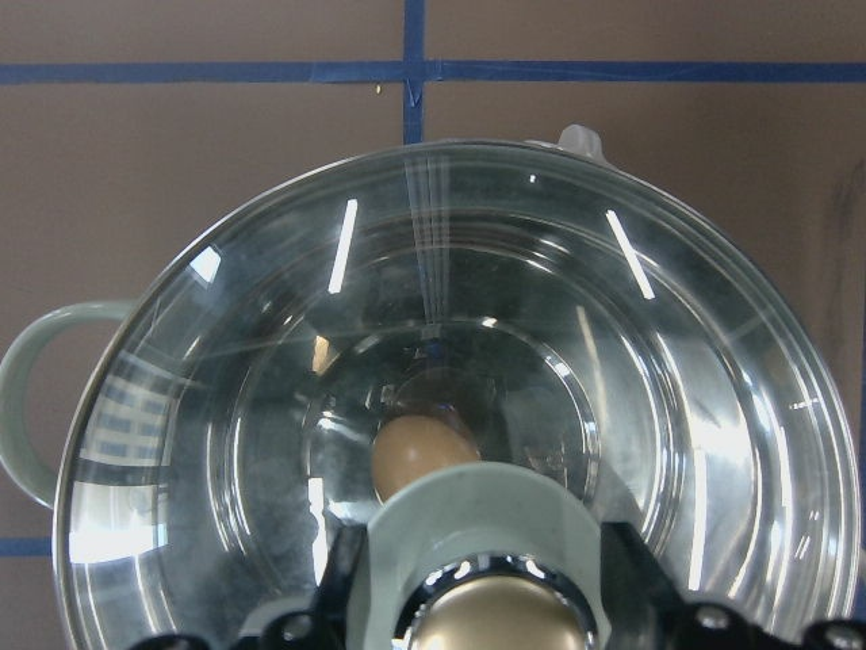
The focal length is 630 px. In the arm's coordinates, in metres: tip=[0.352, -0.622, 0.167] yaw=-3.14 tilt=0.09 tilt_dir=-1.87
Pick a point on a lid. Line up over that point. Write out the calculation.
Lid: at (533, 359)
Spot straight below the gripper: (483, 556)
Error right in the picture ≈ 0.036 m
Error up in the picture ≈ 0.042 m
Picture right, in the arm's axes = (cos(yaw), sin(yaw)) = (cos(-3.14), sin(-3.14)) = (-1.000, -0.002)
Picture up, in the arm's axes = (-sin(yaw), cos(yaw)) = (0.002, -1.000)
Move = error right × picture right + error up × picture up = 0.036 × (-1.000, -0.002) + 0.042 × (0.002, -1.000) = (-0.036, -0.042) m
Target = tip + move = (0.352, -0.622) + (-0.036, -0.042) = (0.316, -0.664) m
Length of the move = √((-0.036)² + (-0.042)²) = 0.055 m
Already lined up (within 0.02 m)? 0.055 ≥ 0.02, so no
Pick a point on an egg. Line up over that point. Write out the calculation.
Egg: at (416, 446)
Spot straight below the gripper: (483, 556)
Error right in the picture ≈ -0.018 m
Error up in the picture ≈ 0.009 m
Picture right, in the arm's axes = (cos(yaw), sin(yaw)) = (cos(-3.14), sin(-3.14)) = (-1.000, -0.002)
Picture up, in the arm's axes = (-sin(yaw), cos(yaw)) = (0.002, -1.000)
Move = error right × picture right + error up × picture up = -0.018 × (-1.000, -0.002) + 0.009 × (0.002, -1.000) = (0.018, -0.009) m
Target = tip + move = (0.352, -0.622) + (0.018, -0.009) = (0.370, -0.631) m
Length of the move = √(0.018² + (-0.009)²) = 0.02012 m
Already lined up (within 0.02 m)? 0.02012 ≥ 0.02, so no
